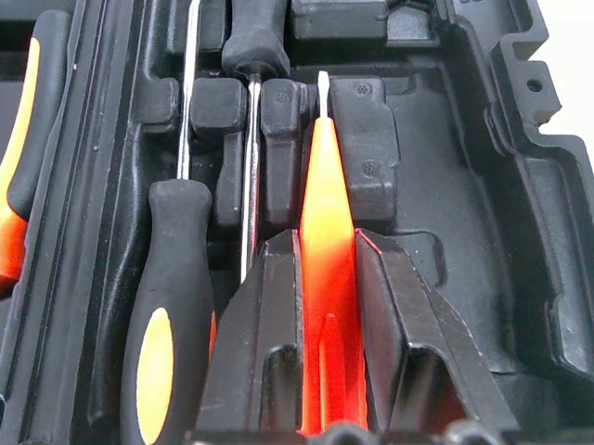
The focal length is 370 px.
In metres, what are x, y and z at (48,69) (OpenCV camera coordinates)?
(-0.080, -0.050, 0.116)

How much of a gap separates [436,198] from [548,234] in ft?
0.111

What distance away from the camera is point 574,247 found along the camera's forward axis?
0.099m

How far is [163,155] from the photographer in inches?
4.80

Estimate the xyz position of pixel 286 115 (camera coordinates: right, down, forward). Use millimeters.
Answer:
(-3, -35, 117)

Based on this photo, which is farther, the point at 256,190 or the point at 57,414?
the point at 256,190

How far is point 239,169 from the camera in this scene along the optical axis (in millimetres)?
116

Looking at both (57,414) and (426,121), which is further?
(426,121)

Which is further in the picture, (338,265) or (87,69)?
(87,69)

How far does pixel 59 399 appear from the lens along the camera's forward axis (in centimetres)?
8.7

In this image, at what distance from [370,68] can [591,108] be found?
82 mm

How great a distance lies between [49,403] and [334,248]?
0.078 metres

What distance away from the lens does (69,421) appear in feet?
0.279

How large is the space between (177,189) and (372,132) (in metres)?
0.062

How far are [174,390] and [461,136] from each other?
0.121 m

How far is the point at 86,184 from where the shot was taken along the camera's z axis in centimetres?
10.4

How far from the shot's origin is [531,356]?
0.332 feet

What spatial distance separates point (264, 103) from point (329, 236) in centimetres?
5.3

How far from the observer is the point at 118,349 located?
0.097 meters

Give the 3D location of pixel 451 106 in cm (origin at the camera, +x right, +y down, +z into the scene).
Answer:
(5.7, -4.3, 13.3)

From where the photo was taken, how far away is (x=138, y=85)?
0.395ft
